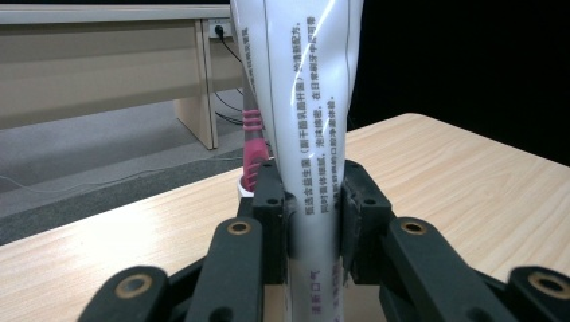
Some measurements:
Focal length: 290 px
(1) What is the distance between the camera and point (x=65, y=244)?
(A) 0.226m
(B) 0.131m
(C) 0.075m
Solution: A
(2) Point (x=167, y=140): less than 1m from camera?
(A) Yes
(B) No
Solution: B
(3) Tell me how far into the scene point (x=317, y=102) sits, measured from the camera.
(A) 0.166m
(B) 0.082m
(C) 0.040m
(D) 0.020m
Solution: B
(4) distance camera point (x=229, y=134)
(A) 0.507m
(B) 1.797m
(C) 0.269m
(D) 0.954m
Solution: B
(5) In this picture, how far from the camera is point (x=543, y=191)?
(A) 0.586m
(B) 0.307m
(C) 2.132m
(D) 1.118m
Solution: B
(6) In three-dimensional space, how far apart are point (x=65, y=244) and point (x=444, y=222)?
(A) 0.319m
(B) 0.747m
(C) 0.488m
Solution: A
